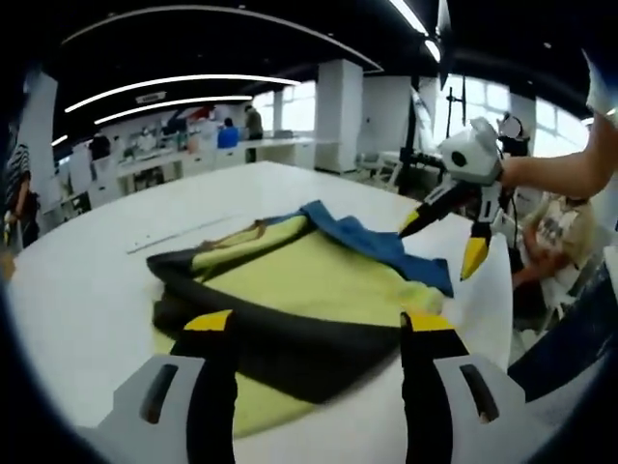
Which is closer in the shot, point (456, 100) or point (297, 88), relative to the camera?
point (456, 100)

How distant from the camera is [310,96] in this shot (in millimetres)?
4445

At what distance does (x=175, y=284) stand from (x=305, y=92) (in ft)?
18.42

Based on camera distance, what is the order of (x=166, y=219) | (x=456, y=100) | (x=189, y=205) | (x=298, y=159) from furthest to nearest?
(x=298, y=159), (x=456, y=100), (x=189, y=205), (x=166, y=219)

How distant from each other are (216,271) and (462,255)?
1.409ft

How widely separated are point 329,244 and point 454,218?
395 millimetres

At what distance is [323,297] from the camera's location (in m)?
0.24

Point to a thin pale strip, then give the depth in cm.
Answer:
(183,232), 37.0 cm

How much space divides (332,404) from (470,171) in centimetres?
29.6

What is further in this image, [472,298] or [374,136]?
[374,136]

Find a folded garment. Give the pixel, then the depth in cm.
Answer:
[309,290], 25.3 cm

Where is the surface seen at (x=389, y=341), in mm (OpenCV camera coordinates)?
(69, 108, 167)

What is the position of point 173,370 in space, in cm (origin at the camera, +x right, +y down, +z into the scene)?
(-5.3, 5.2, 4.7)

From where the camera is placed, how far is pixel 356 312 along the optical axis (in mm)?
220

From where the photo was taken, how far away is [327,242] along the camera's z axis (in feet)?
1.17

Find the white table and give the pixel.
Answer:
(87, 290)

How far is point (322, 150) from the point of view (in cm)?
399.6

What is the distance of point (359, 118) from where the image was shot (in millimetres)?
3947

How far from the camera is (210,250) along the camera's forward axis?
27.5 centimetres

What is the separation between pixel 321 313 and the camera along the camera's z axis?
0.717 feet
